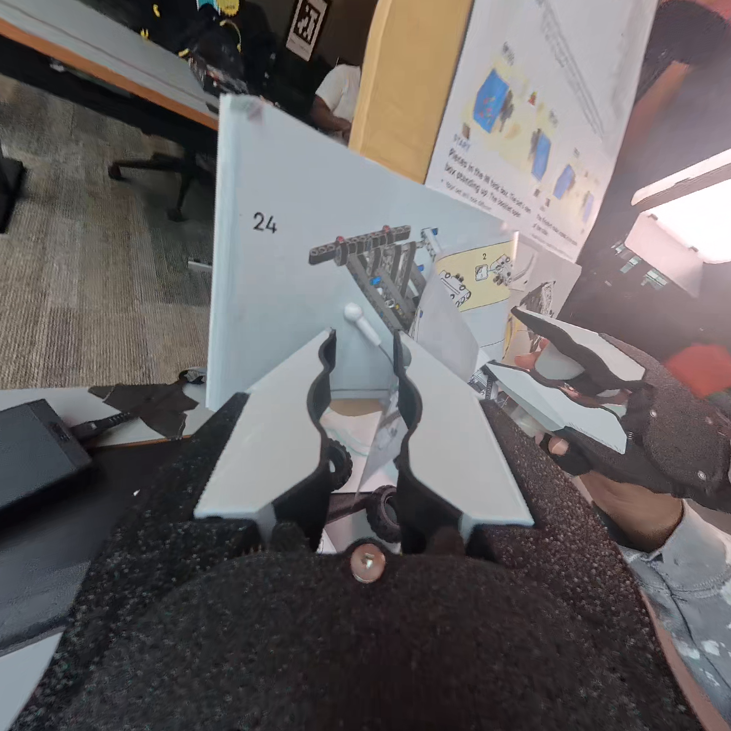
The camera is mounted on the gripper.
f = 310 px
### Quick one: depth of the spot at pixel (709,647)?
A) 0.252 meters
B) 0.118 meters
A

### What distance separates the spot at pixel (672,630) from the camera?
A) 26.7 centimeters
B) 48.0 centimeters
A

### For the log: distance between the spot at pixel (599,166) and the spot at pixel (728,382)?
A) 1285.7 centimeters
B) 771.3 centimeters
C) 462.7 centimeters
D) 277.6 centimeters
D

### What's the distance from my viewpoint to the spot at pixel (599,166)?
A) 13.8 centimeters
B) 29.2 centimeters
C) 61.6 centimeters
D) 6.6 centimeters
B

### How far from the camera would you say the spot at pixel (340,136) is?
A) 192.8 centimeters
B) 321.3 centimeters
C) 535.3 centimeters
A

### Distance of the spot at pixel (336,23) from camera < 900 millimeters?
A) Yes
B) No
B

